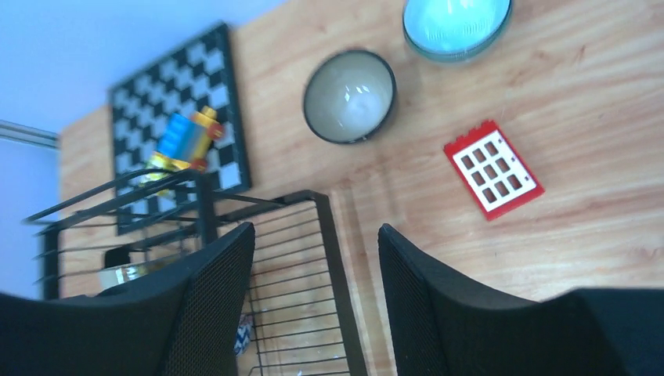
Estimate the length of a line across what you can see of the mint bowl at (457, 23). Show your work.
Actual size ≈ 10.3 cm
Edge pixels: (404, 31), (502, 31)
Apparent size = 502 − 404 = 98 px
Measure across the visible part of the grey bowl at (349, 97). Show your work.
Actual size ≈ 12.4 cm
Edge pixels: (320, 137), (378, 56)
Apparent size = √((378 − 320)² + (137 − 56)²) = 100 px
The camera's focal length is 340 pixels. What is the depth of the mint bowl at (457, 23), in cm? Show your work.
Depth = focal length × actual size / apparent size = 340 × 10.3 / 98 = 35.7 cm
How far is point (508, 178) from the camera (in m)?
0.36
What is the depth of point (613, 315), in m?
0.03
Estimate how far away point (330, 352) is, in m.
0.45
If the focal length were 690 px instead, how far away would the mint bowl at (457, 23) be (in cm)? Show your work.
Depth = focal length × actual size / apparent size = 690 × 10.3 / 98 = 72.5 cm
